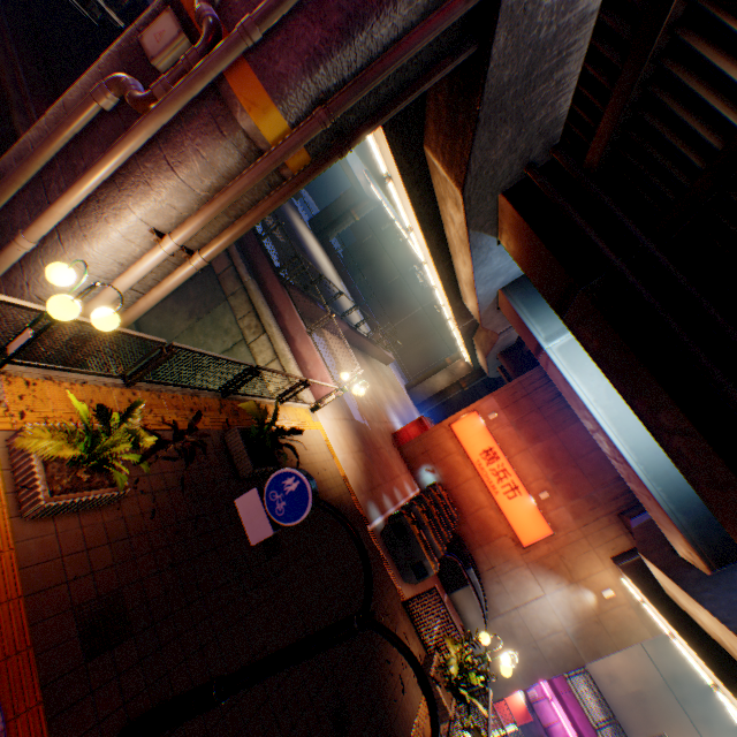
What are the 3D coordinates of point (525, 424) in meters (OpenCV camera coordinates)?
(7.93, 2.82, 18.59)

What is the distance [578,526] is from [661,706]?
3386 centimetres

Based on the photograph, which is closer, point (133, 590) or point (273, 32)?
point (273, 32)

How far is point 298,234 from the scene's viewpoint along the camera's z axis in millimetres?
31641

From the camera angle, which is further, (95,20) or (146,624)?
(95,20)

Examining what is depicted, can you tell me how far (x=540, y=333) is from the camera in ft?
39.0

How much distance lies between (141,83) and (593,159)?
23.6ft

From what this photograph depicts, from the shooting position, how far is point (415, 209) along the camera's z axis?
889 cm

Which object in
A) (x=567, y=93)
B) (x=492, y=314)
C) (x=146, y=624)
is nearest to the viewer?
(x=146, y=624)

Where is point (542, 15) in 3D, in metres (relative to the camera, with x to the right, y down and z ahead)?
(2.11, -4.27, 4.46)

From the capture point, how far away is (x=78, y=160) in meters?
5.29

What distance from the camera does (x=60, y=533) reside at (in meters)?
4.48

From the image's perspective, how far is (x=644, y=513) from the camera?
49.9ft

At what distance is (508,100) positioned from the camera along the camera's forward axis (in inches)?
212

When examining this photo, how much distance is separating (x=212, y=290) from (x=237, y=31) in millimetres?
12977

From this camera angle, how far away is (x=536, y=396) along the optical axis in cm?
1864

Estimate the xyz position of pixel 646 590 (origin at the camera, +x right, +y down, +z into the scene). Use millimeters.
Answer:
(9781, 7797, 12961)

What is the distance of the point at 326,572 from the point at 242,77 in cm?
927

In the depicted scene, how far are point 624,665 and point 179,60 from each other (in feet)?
171

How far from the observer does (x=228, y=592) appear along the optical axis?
6051 mm

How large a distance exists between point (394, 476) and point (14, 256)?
15031 millimetres

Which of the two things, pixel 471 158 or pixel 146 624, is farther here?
pixel 471 158

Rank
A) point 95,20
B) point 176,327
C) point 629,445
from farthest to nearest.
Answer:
point 95,20
point 176,327
point 629,445
